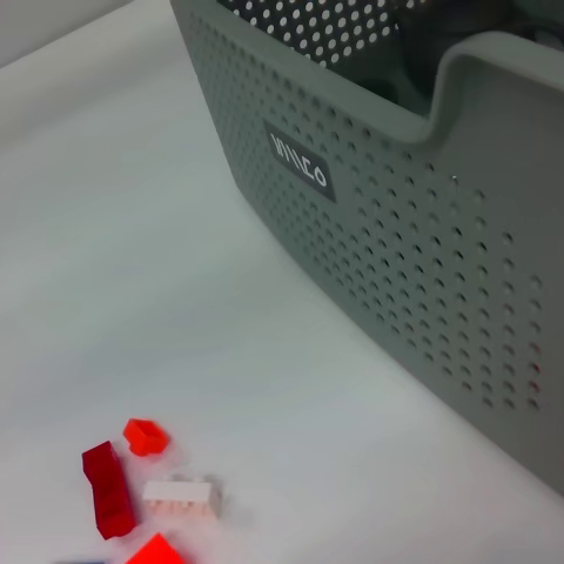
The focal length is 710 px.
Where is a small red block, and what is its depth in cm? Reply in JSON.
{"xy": [103, 470], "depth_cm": 33.4}
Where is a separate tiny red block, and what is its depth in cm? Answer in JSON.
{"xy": [145, 435], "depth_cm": 33.7}
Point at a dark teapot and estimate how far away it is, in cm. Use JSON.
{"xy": [437, 24], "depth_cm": 45.2}
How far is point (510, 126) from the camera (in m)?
0.170
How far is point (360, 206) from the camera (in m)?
0.268
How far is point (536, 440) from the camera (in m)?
0.254
